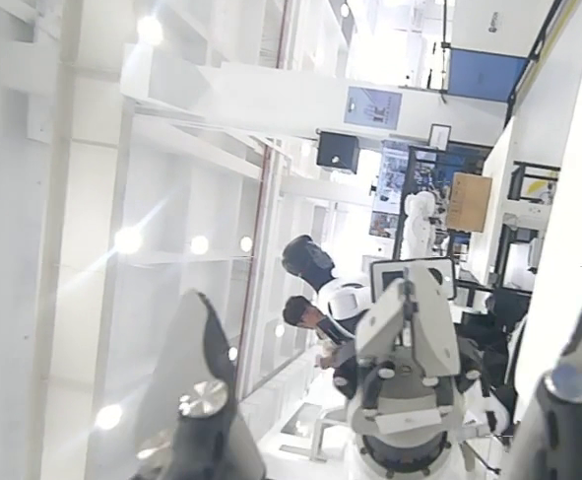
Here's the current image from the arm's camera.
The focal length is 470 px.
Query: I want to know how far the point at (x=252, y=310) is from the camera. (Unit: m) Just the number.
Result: 5.889
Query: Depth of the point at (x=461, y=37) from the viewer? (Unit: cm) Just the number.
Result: 355.6
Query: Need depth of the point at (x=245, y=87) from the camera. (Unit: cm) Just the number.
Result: 503.3
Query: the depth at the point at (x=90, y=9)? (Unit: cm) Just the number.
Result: 439.0
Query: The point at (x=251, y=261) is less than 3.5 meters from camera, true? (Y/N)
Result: N.
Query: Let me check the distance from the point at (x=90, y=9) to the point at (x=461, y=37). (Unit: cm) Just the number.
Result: 309.4
